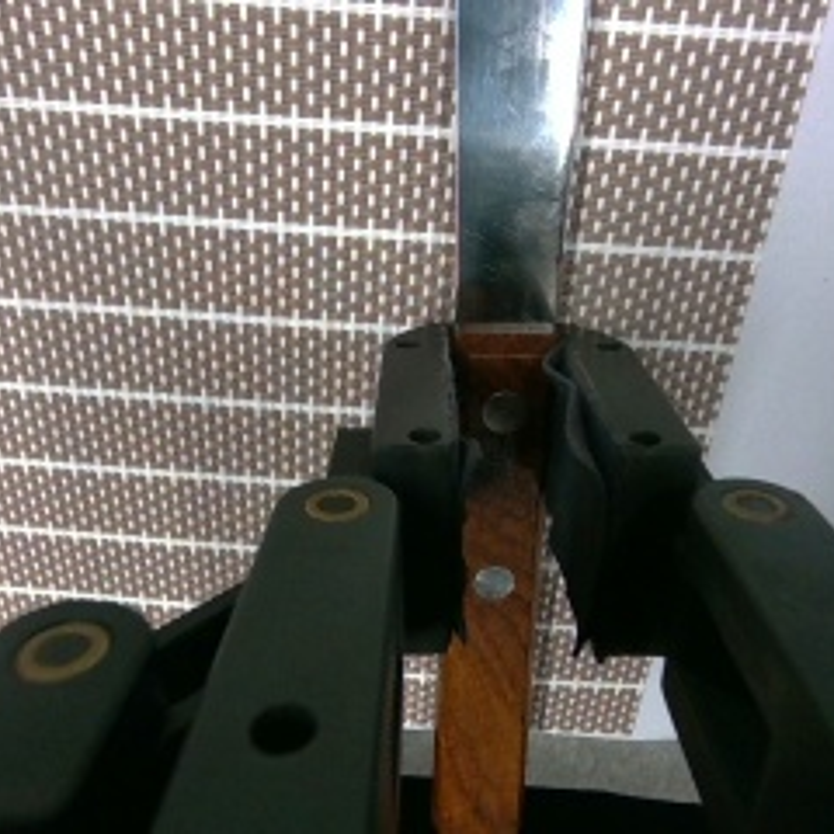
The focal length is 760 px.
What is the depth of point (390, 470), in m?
0.078
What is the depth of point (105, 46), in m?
0.088
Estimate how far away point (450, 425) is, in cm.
8.1
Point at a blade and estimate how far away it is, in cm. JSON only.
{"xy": [522, 36], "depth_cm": 8.0}
